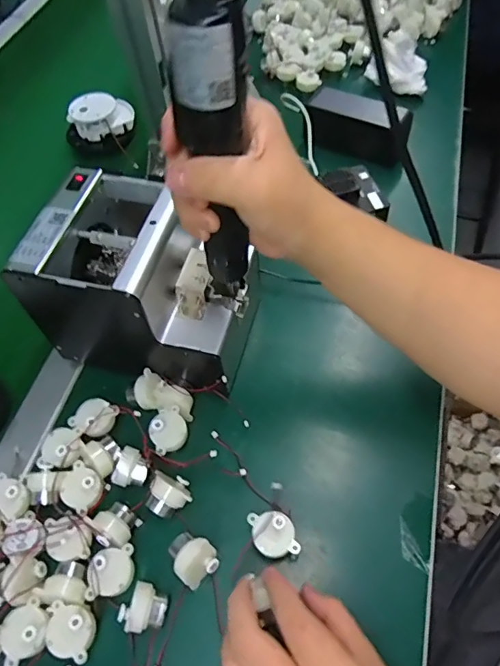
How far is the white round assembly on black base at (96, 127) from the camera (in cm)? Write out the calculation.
Opposite edges: (65, 119), (136, 119)
Physical span ≈ 9.6 cm
Apparent span = 136 - 65 = 71 px
Focal length ≈ 490 px
Distance from the camera = focal length · physical span / apparent span = 490 · 9.6 / 71 = 66.3 cm
